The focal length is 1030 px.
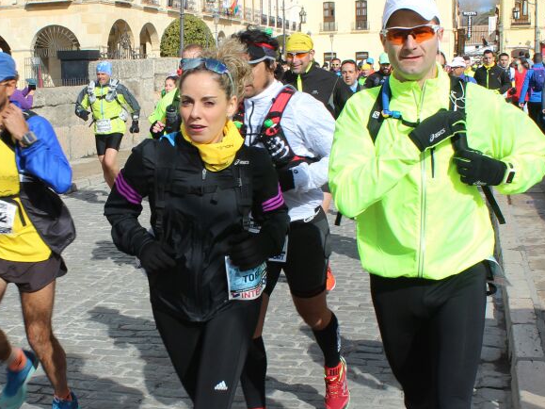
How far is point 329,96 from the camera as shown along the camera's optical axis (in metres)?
8.16

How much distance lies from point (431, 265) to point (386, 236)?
20 cm

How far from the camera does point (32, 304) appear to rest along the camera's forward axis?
507 centimetres

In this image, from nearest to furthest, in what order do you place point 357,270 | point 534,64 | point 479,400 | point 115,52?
1. point 479,400
2. point 357,270
3. point 534,64
4. point 115,52

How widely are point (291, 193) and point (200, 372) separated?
167cm

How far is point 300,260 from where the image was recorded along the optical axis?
521cm

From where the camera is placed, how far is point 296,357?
6.77m

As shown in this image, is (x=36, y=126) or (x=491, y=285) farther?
(x=36, y=126)

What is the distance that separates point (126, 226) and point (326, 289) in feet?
5.96

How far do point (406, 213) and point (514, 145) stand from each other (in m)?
0.44

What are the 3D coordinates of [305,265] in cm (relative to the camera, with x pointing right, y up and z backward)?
(16, -31, -521)

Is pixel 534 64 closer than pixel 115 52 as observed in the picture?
Yes

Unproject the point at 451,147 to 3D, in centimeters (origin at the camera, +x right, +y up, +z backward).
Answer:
(62, 20, -371)

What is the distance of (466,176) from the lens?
3527mm

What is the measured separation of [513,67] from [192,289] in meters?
25.3

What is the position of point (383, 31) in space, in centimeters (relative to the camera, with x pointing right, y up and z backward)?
(39, 62, -375)

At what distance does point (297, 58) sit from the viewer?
28.2ft

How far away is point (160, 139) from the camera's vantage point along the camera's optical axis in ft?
12.6

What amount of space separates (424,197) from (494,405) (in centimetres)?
246

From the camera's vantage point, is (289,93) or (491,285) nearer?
(491,285)

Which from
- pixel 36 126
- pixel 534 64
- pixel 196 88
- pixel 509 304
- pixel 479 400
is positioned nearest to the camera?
pixel 196 88

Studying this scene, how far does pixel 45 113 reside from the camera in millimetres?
19435

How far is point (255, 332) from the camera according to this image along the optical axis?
429 cm
